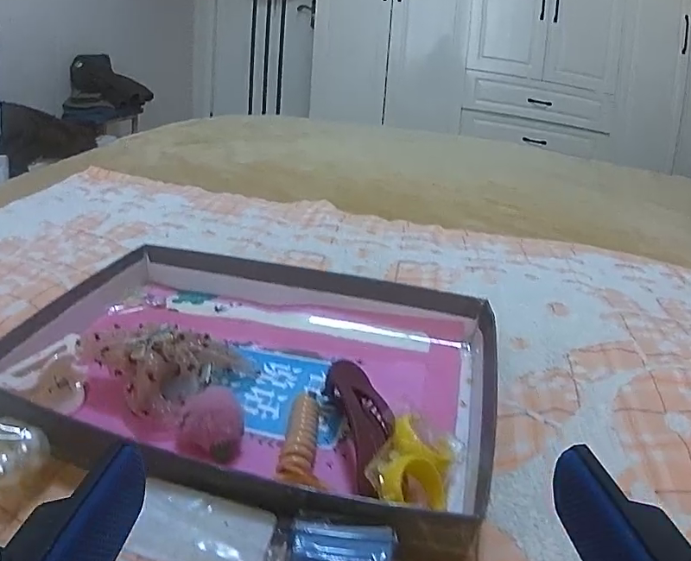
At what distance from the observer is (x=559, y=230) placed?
750 millimetres

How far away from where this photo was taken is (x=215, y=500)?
223 millimetres

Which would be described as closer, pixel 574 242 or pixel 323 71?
pixel 574 242

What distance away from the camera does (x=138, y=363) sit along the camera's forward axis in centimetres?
29.5

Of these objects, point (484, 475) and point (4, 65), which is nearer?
point (484, 475)

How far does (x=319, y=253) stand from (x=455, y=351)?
214mm

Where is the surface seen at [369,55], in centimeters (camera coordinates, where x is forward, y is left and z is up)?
(259.7, -12.2, 117.5)

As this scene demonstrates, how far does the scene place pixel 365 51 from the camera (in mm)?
2594

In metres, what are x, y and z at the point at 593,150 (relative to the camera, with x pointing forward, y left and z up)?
(2.505, -1.292, 0.692)

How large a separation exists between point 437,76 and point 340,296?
2431 mm

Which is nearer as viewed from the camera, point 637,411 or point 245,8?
point 637,411

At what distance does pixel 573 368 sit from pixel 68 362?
355 mm

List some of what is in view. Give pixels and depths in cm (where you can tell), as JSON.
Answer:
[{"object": "pearl-like clip", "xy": [6, 452], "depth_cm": 21.5}, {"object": "clear packet", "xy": [207, 536]}, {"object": "small blue block", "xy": [342, 557], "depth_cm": 19.2}, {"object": "bed", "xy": [440, 170]}]

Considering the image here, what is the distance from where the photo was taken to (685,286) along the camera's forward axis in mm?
580

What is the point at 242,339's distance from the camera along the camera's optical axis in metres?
0.393

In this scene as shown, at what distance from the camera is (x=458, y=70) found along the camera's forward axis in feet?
8.299

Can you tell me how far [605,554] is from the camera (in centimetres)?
7.8

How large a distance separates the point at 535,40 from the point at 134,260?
2.552 meters
